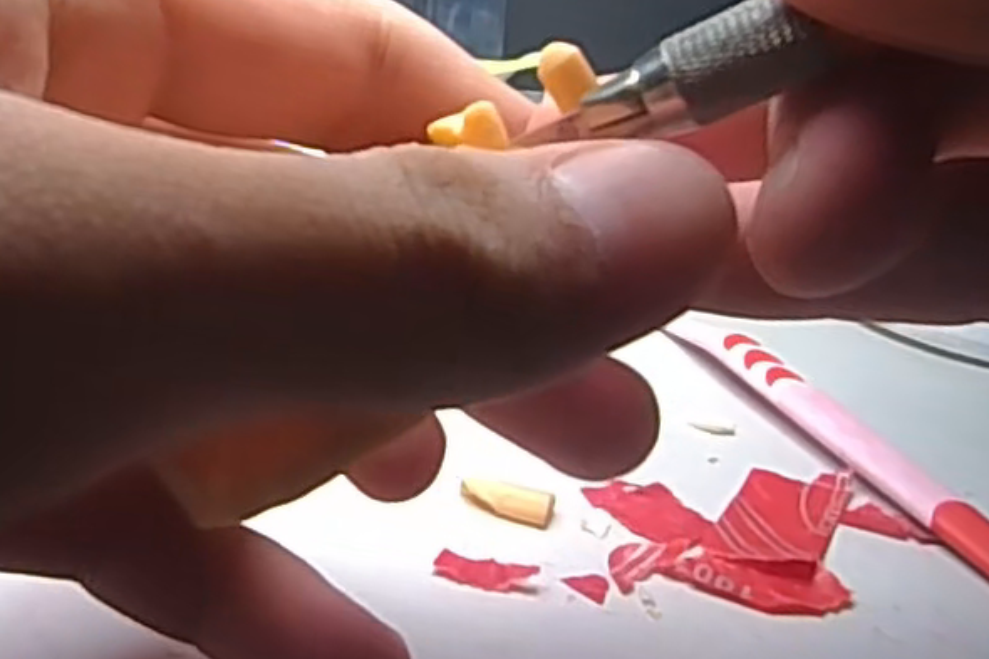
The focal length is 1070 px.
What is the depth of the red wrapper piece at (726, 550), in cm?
18.3
